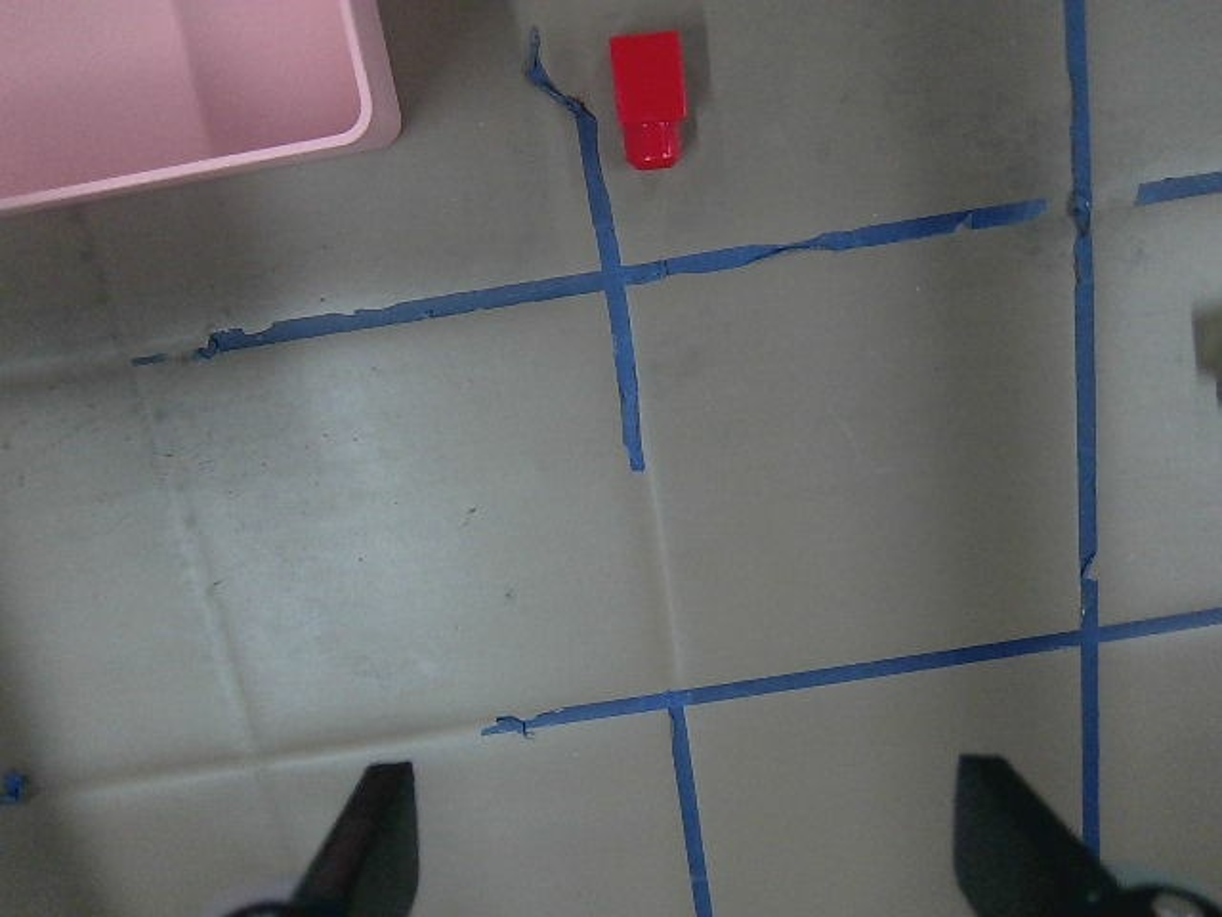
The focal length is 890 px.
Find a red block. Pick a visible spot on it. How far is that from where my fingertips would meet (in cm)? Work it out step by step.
Where the fingertips would meet: pixel (680, 778), depth ≈ 16.0 cm
Red block: pixel (650, 92), depth ≈ 40.2 cm
Ahead = object depth − fingertip depth = 40.2 − 16.0 = 24.2 cm
Right of the fingertips ≈ 0.4 cm
Down from the fingertips ≈ -22.3 cm
Straight-line distance = √(ahead² + right² + down²) = √(24.2² + 0.4² + (-22.3)²) = 32.9 cm
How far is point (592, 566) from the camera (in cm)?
48.9
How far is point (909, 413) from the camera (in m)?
0.472
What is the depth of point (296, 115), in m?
0.428
